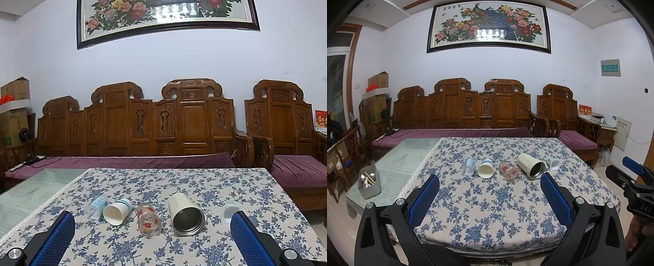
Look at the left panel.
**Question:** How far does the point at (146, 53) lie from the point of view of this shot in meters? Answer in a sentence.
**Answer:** The point at (146, 53) has a depth from the camera of 1.69 m.

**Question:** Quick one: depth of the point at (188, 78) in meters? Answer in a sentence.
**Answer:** The distance from the camera to the point at (188, 78) is 1.65 m.

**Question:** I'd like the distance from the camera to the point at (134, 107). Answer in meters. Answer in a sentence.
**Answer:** Measured from the camera, the point at (134, 107) is 1.73 m away.

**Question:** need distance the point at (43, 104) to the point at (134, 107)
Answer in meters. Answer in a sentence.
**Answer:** The distance separating the point at (43, 104) and the point at (134, 107) is roughly 1.20 m.

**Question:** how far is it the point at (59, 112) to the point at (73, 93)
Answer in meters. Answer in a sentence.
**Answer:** The segment joining the point at (59, 112) and the point at (73, 93) has a length of 0.26 m.

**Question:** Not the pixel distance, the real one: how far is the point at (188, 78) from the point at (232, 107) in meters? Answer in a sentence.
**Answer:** The vector from the point at (188, 78) to the point at (232, 107) has a length of 0.45 m.

